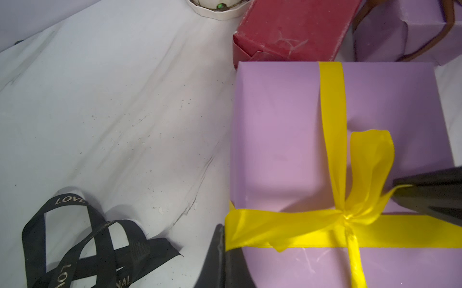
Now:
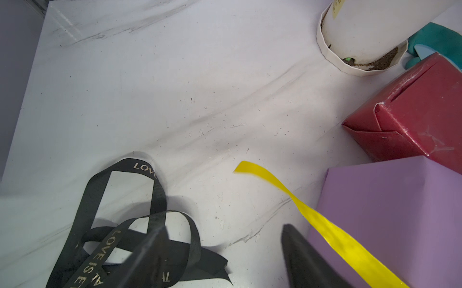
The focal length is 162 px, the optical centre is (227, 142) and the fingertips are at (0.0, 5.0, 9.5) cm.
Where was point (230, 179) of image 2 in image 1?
[154, 168]
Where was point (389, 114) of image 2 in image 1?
[245, 39]
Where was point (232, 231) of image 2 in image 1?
[171, 212]
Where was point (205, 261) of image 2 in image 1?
[154, 250]
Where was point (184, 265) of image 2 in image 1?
[132, 266]
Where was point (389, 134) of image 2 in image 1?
[256, 56]
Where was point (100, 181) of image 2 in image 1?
[34, 230]
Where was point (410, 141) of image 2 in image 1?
[271, 52]
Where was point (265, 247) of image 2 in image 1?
[205, 209]
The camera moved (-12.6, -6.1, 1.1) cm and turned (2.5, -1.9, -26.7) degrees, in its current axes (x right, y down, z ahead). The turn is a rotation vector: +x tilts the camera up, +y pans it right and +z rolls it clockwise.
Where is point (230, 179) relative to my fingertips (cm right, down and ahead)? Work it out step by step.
Same point in image 1: (154, 168)
Lens distortion: small
Corrected for the turn = (154, 168) rotated by (-2.5, 1.9, 26.7) degrees = (155, 141)
Parallax in x = 155 - 230 = -75 px
Pixels from centre = 155 - 227 = -72 px
Depth = (focal length * move right - pixels from centre * move ahead) / parallax = (162 * (-12.6) - (-72) * 1.1) / (-75) = (-2041.2 - (-79.2)) / (-75) = -1962 / (-75) = 26.2 cm
Right of the camera: about 0.5 cm
Down from the camera: about 5.7 cm
From the fingertips = (right, down, depth) - fingertips = (0.5, 5.7, 26.2) - (0.0, 5.0, 9.5) = (0.5, 0.7, 16.7) cm
Would closing now pinch that exact spot? no
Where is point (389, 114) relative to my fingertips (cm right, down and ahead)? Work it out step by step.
Same point in image 1: (245, 39)
Lens distortion: small
Corrected for the turn = (245, 39) rotated by (-2.5, 1.9, 26.7) degrees = (292, 67)
Parallax in x = 292 - 389 = -97 px
Pixels from centre = 292 - 227 = 65 px
Depth = (focal length * move right - pixels from centre * move ahead) / parallax = (162 * (-12.6) - 65 * 1.1) / (-97) = (-2041.2 - 71.5) / (-97) = -2112.7 / (-97) = 21.8 cm
Right of the camera: about 21.9 cm
Down from the camera: about -3.5 cm
From the fingertips = (right, down, depth) - fingertips = (21.9, -3.5, 21.8) - (0.0, 5.0, 9.5) = (21.9, -8.5, 12.3) cm
Would closing now pinch that exact spot? no
